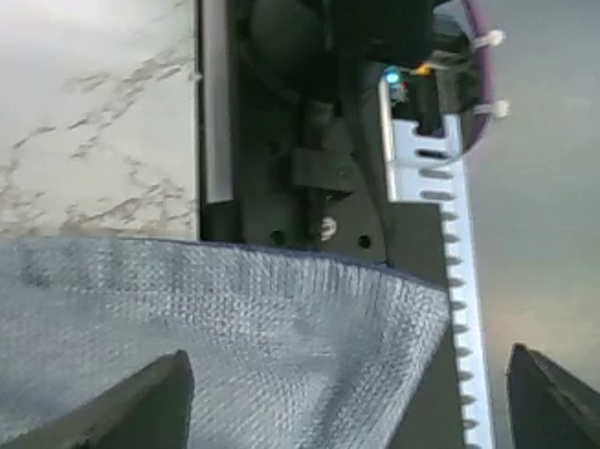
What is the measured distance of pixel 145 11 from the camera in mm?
318

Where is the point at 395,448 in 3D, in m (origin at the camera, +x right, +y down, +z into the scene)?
(0.041, 0.096, 0.300)

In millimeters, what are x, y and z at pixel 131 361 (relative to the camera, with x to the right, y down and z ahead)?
(-58, 48, 251)

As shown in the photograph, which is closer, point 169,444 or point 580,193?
point 169,444

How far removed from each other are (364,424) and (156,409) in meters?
0.170

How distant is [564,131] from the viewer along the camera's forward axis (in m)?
0.388

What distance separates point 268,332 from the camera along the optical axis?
0.276m

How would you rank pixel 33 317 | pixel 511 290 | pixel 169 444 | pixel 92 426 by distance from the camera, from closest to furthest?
1. pixel 92 426
2. pixel 169 444
3. pixel 33 317
4. pixel 511 290

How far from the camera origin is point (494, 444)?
0.320 m

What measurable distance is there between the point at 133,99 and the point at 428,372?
0.565 ft

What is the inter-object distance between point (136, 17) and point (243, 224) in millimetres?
101

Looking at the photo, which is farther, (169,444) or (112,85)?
(112,85)

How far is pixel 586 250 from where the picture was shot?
373 millimetres

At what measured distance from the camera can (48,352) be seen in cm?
24.2

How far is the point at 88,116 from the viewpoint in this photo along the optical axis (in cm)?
29.6

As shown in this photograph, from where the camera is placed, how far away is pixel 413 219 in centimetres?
33.4

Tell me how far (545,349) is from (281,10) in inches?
7.97

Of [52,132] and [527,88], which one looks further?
[527,88]

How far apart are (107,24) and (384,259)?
153 mm

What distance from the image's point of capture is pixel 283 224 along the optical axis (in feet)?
0.990

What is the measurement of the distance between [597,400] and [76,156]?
0.233 m

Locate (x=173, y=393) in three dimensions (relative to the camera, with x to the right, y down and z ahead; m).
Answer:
(-0.023, 0.031, 0.132)

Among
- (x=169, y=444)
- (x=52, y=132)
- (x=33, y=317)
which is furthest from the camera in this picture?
(x=52, y=132)
